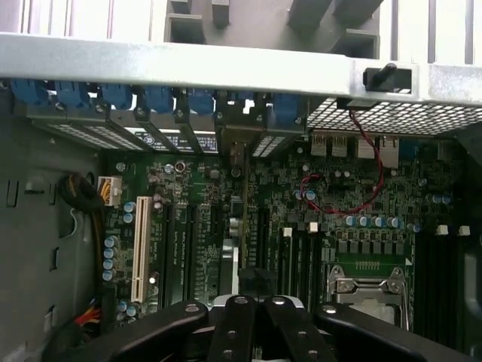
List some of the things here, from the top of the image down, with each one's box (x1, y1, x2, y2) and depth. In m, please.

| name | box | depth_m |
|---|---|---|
| blue plastic clip | [11, 79, 49, 106] | 0.137 |
| blue plastic clip | [55, 81, 90, 109] | 0.138 |
| blue plastic clip | [101, 84, 133, 110] | 0.139 |
| blue plastic clip | [145, 86, 173, 114] | 0.137 |
| blue plastic clip | [188, 89, 214, 116] | 0.139 |
| blue plastic clip | [273, 94, 299, 124] | 0.141 |
| green motherboard | [105, 139, 464, 329] | 0.263 |
| black cable bundle | [57, 173, 105, 292] | 0.194 |
| white PCI slot | [131, 197, 152, 302] | 0.246 |
| blue silver capacitor | [124, 201, 136, 213] | 0.249 |
| black memory slot | [183, 205, 199, 300] | 0.257 |
| black memory slot | [157, 205, 175, 308] | 0.255 |
| black memory slot | [256, 207, 270, 270] | 0.259 |
| blue silver capacitor | [123, 213, 133, 224] | 0.249 |
| blue silver capacitor | [371, 216, 385, 228] | 0.258 |
| blue silver capacitor | [356, 216, 368, 227] | 0.257 |
| black memory slot | [299, 233, 311, 309] | 0.259 |
| blue silver capacitor | [104, 235, 119, 248] | 0.247 |
| black memory slot | [310, 235, 322, 311] | 0.259 |
| blue silver capacitor | [117, 301, 128, 312] | 0.246 |

